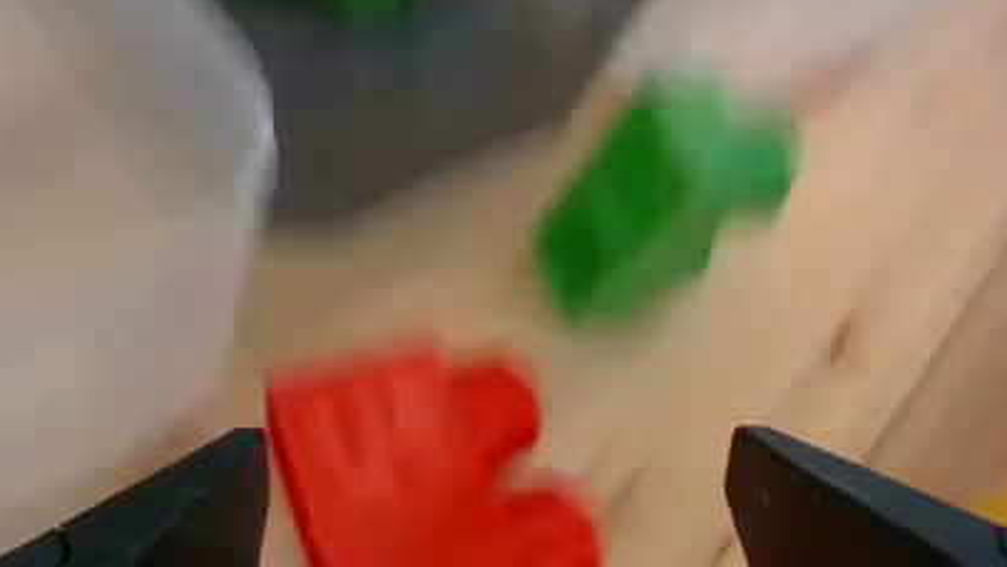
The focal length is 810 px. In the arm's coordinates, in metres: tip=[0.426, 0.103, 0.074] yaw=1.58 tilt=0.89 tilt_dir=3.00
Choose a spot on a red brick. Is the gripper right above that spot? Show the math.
Red brick: pixel (458, 555)
Spot straight below the gripper: (444, 560)
Gap right in the picture: about 0.003 m
Gap up in the picture: about 0.001 m
Picture right, in the arm's axes = (cos(yaw), sin(yaw)) = (cos(1.58), sin(1.58)) = (-0.009, 1.000)
Picture up, in the arm's axes = (-sin(yaw), cos(yaw)) = (-1.000, -0.009)
Move = gap right * picture right + gap up * picture up = 0.003 * (-0.009, 1.000) + 0.001 * (-1.000, -0.009) = (-0.001, 0.003) m
Goal = tip + move = (0.426, 0.103) + (-0.001, 0.003) = (0.425, 0.106) m
Length of the move = sqrt((-0.001)^2 + 0.003^2) = 0.003 m
Lined up (within 0.02 m)? 0.003 < 0.02, so yes
